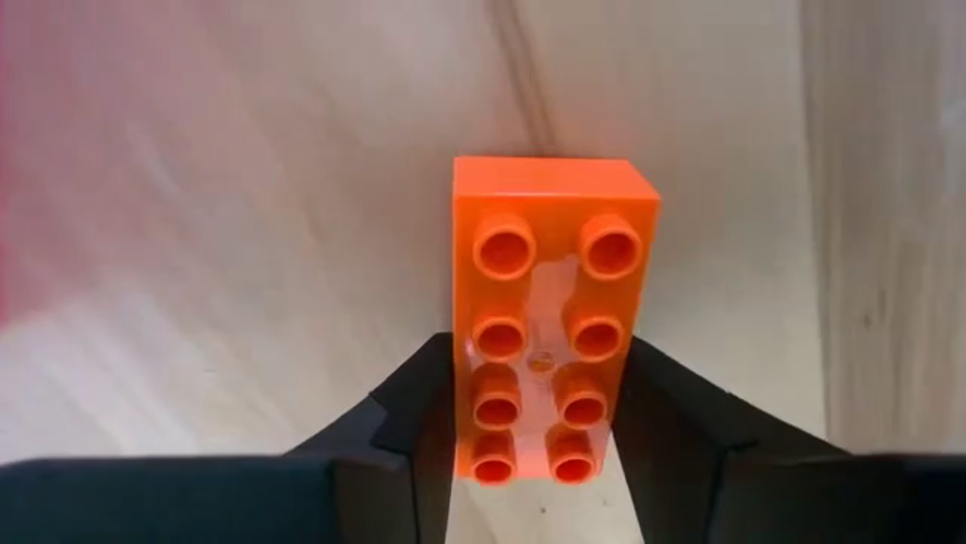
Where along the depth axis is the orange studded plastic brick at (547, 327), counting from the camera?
around 8.9cm

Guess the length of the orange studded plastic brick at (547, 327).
around 6.5cm

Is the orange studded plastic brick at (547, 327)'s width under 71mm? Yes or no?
yes

